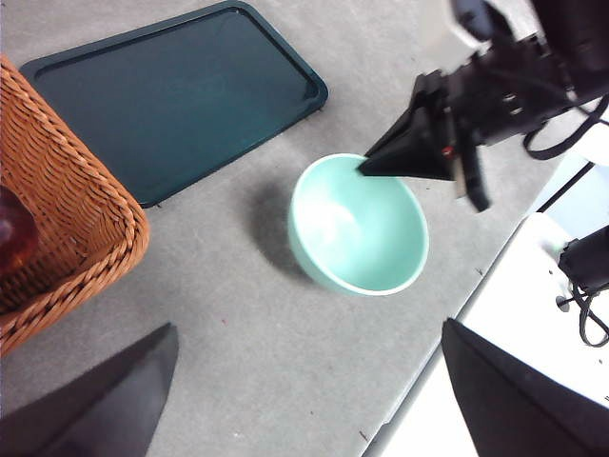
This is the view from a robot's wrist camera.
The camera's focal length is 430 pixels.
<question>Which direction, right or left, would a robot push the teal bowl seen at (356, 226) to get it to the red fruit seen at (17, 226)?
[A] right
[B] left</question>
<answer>[B]</answer>
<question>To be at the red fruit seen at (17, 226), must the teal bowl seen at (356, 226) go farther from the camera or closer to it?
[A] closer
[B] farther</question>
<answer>[A]</answer>
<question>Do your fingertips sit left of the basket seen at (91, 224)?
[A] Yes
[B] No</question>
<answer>[B]</answer>
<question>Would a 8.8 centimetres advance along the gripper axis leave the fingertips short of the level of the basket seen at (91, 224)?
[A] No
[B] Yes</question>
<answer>[B]</answer>
